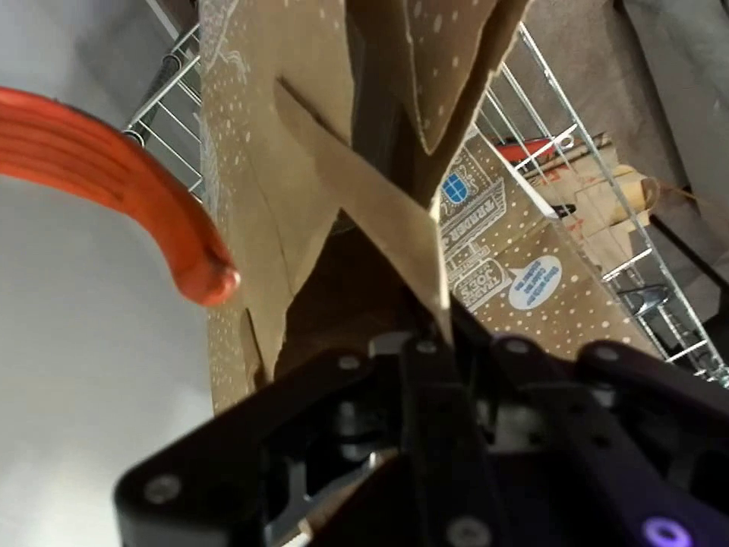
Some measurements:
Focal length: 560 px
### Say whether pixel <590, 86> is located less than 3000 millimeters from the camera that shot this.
yes

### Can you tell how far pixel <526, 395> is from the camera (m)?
0.105 meters

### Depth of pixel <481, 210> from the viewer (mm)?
578 millimeters

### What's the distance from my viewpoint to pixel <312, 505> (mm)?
112 millimeters

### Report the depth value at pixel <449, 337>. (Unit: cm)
13.9 centimeters

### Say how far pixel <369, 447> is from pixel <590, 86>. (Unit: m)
1.813 meters

